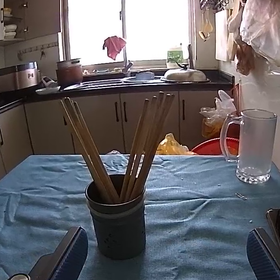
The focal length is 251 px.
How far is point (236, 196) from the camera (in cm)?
49.0
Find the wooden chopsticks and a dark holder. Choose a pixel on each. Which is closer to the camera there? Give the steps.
Wooden chopsticks: pixel (136, 155), depth: about 35.5 cm
Dark holder: pixel (117, 221), depth: about 31.0 cm
Depths: 31.0 < 35.5
Closer: dark holder
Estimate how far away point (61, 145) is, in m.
1.688
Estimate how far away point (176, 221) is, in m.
0.420
